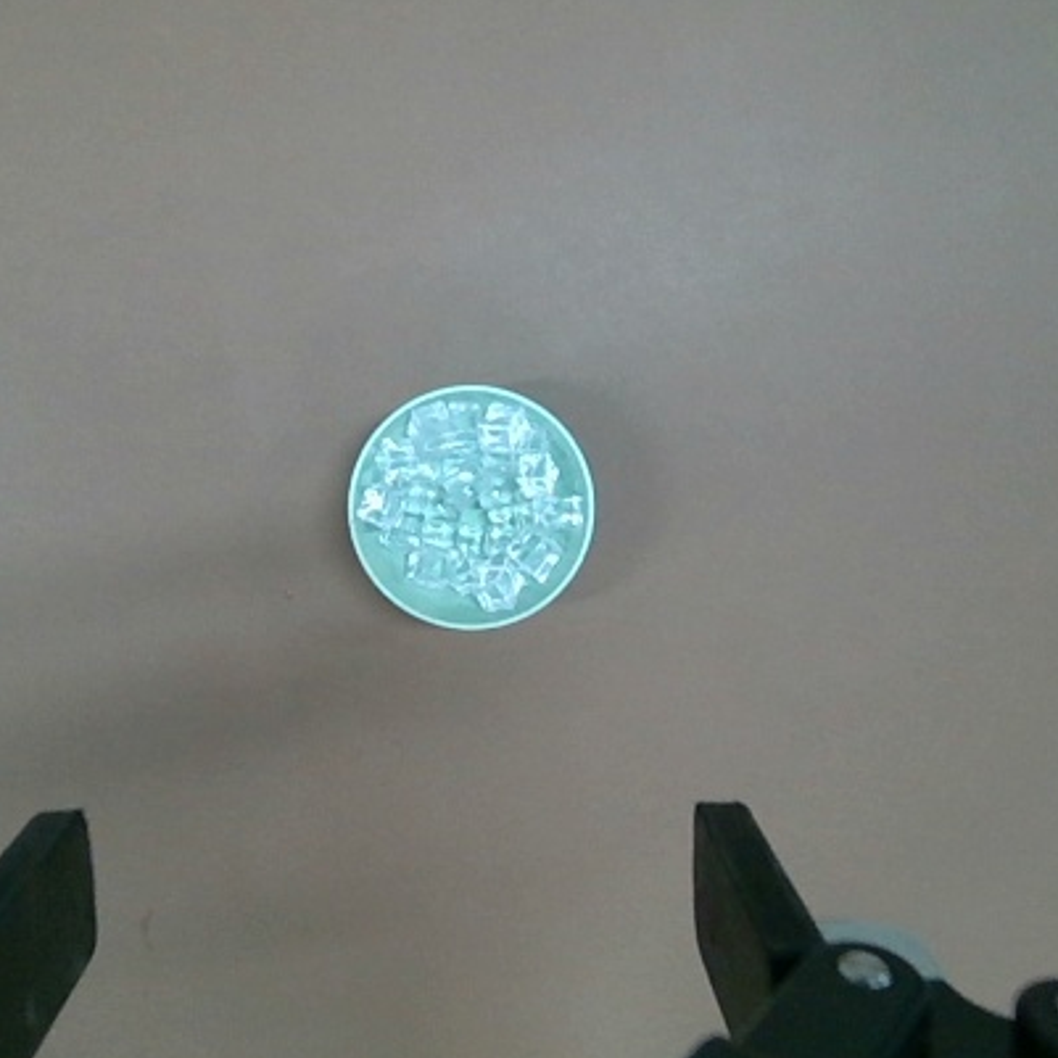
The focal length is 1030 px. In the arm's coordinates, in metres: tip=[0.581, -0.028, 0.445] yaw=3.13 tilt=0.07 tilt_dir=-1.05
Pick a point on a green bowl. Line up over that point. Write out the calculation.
Green bowl: pixel (441, 608)
Going straight down, the gripper lands at: (461, 515)
Error right in the picture ≈ -0.011 m
Error up in the picture ≈ -0.050 m
Picture right, in the arm's axes = (cos(yaw), sin(yaw)) = (cos(3.13), sin(3.13)) = (-1.000, 0.012)
Picture up, in the arm's axes = (-sin(yaw), cos(yaw)) = (-0.012, -1.000)
Move = error right × picture right + error up × picture up = -0.011 × (-1.000, 0.012) + (-0.050) × (-0.012, -1.000) = (0.012, 0.050) m
Target = tip + move = (0.581, -0.028) + (0.012, 0.050) = (0.593, 0.022) m
Distance to move = √(0.012² + 0.050²) = 0.051 m
Already lined up (within 0.02 m)? 0.051 ≥ 0.02, so no
